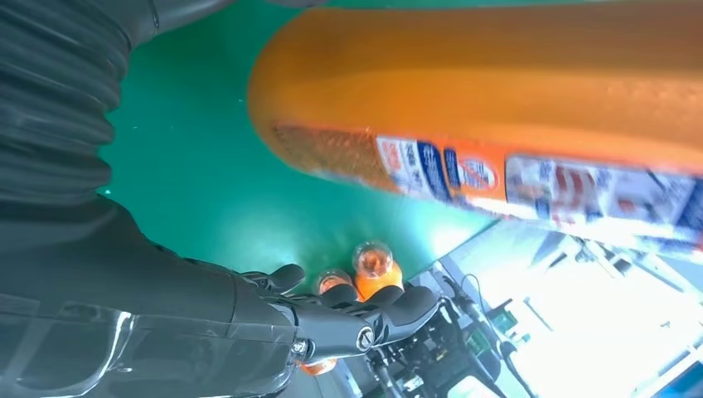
From the camera, how far is point x=467, y=309, in inches? A rough figure will do.
=> 66 inches
Does point x=248, y=42 lie beyond 20 inches of the camera?
=> No
How far off is point x=467, y=309 from point x=248, y=42, in inches? A rough figure will do.
=> 66 inches
